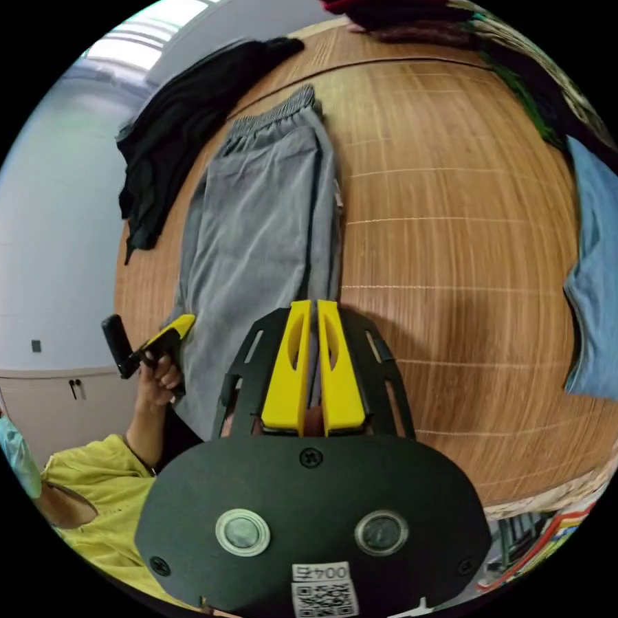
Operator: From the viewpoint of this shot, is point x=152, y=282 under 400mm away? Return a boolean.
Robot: False
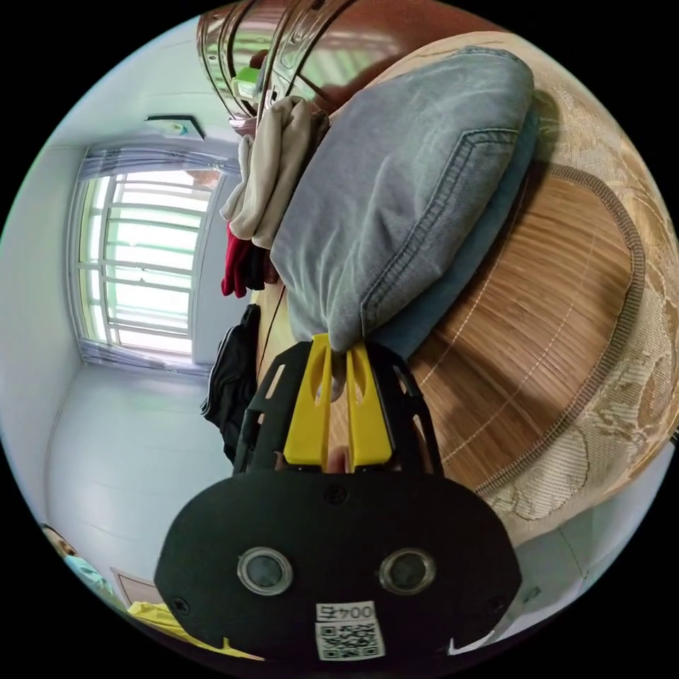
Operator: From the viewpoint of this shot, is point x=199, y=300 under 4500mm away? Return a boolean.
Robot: True
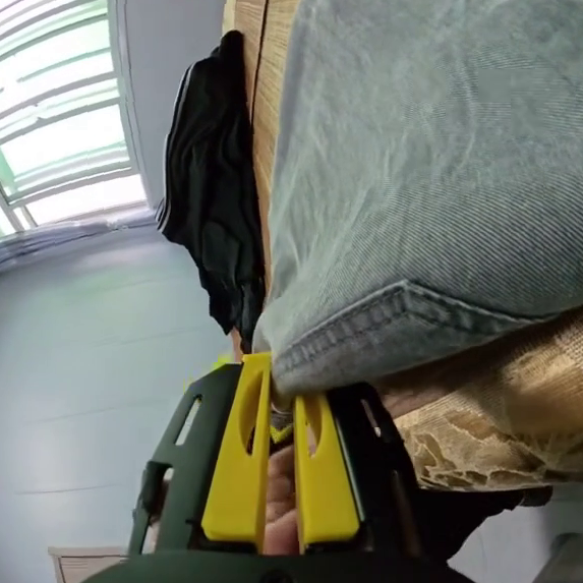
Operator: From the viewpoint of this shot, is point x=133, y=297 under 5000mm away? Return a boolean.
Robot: True
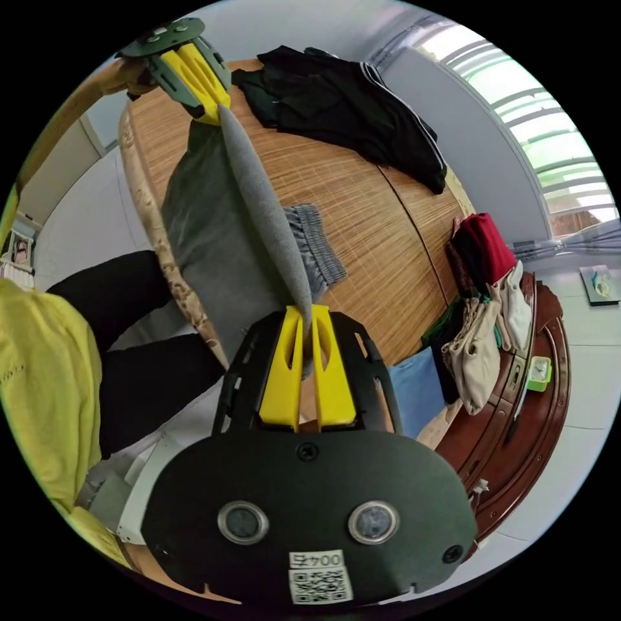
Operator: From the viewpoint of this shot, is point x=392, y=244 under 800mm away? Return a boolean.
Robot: True
